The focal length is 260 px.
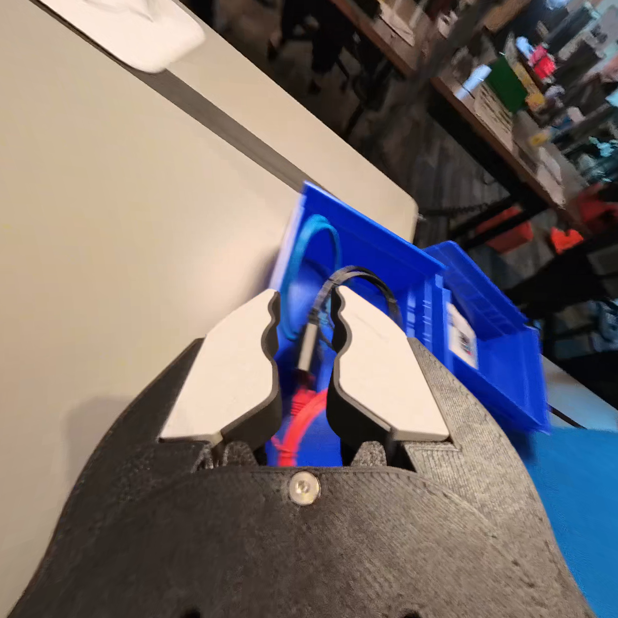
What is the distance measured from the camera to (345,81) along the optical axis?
6.934 ft

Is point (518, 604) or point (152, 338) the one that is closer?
point (518, 604)

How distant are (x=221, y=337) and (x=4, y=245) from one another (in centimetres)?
27.0

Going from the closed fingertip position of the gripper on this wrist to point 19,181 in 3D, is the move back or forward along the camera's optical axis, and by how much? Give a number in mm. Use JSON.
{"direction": "forward", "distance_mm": 95}

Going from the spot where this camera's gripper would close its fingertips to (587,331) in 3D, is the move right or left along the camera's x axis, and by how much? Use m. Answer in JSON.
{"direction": "right", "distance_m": 1.598}

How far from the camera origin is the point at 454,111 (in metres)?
1.30

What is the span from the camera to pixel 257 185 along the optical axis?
367 mm

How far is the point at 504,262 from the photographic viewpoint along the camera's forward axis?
258.5 centimetres

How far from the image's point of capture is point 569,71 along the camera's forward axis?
2.36 m

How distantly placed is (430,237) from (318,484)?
7.509 feet

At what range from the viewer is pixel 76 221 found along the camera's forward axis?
0.25 m

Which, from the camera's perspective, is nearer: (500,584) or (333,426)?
(500,584)

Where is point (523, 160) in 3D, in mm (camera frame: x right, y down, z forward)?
(1143, -793, 1381)

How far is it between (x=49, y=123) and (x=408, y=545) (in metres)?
0.43

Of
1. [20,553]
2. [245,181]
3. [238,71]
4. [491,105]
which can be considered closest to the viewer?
[20,553]

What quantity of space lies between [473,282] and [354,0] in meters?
1.40

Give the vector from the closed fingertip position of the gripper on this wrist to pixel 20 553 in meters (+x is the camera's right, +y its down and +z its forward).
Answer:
(-0.197, 0.176, 0.034)

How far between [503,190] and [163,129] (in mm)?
4113

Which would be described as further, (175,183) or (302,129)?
(302,129)

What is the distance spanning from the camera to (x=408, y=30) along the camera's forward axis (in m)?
1.26

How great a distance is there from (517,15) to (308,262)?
6.606ft

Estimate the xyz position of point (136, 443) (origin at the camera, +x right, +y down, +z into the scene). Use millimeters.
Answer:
(-41, 32, 61)

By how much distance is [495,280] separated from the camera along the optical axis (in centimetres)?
239.0

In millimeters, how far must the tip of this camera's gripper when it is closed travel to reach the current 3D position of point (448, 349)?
224

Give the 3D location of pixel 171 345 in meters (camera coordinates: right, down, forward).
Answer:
(-0.137, 0.037, 0.258)

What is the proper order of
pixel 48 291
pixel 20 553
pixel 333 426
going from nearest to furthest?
pixel 333 426 → pixel 20 553 → pixel 48 291

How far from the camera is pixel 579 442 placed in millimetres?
438
